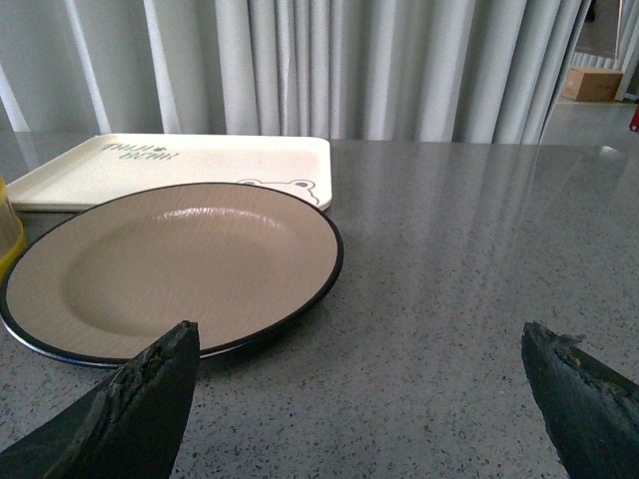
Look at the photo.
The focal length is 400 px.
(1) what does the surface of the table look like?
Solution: it's grey with a fine speckled pattern all over.
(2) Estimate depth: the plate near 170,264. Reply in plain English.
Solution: Seen from the camera, the plate near 170,264 lies at a depth of 31.8 centimeters.
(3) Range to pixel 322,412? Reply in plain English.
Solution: The range from the camera to pixel 322,412 is 22.4 centimeters.
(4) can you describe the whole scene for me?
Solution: a speckled grey table has a big brown oval plate with a black rim on its left side, with a cream tray behind it and something yellowish at the left edge. a pale pleated curtain hangs in the background, and a brown box is visible at the upper right. two dark gripper fingers poke in from the bottom corners.
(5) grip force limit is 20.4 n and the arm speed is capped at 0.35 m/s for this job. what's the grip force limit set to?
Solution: the grip force limit is 20.4 n.
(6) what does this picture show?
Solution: a brown plate with a dark rim and a cream tray sit on a speckled grey table, with a pale curtain behind and dark gripper fingers in front.
